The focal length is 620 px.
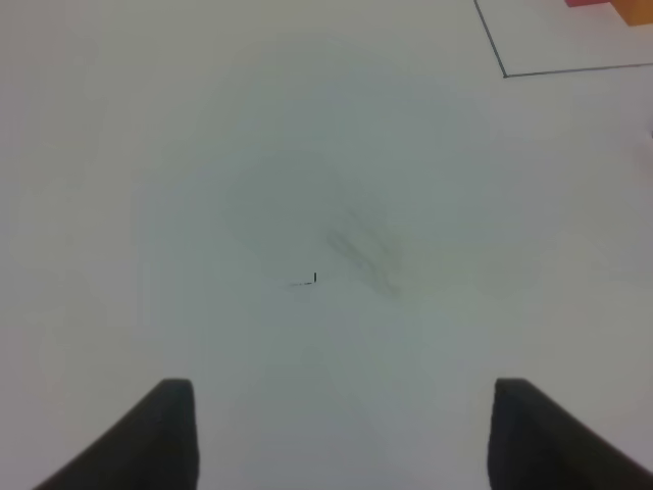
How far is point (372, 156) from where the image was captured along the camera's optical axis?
0.466 m

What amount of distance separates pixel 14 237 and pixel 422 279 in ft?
0.920

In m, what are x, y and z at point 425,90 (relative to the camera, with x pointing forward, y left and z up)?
(0.503, -0.076, 0.128)

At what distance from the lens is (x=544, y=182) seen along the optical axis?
1.479 feet

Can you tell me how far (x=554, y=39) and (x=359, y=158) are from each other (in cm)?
21.4

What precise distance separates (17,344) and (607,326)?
0.366m

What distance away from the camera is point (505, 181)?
1.482 feet

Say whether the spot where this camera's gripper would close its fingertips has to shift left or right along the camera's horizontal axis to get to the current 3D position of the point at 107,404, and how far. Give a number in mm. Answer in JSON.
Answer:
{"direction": "left", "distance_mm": 135}

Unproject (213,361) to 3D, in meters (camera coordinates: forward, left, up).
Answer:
(0.379, 0.072, -0.069)

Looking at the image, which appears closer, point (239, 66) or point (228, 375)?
point (228, 375)

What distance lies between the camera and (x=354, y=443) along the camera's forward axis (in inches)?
13.83

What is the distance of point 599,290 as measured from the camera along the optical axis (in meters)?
0.402

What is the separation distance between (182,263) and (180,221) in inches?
1.40

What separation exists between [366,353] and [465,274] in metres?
0.088

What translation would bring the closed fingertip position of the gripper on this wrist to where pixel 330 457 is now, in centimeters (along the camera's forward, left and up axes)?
(22.3, 0.5, -8.6)

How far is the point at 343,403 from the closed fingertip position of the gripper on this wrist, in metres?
0.248

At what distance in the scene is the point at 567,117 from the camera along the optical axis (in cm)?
48.4

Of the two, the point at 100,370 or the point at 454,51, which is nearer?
the point at 100,370

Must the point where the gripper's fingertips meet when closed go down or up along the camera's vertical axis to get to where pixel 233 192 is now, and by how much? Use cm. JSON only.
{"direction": "up", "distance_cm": 7.1}

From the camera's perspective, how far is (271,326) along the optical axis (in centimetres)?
39.1

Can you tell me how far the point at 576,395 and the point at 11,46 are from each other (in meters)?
0.523

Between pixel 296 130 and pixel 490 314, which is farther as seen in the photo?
pixel 296 130

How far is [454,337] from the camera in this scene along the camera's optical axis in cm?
38.6

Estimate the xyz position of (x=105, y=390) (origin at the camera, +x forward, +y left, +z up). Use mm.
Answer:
(370, 134, -84)

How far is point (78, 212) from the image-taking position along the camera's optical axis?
0.441 m
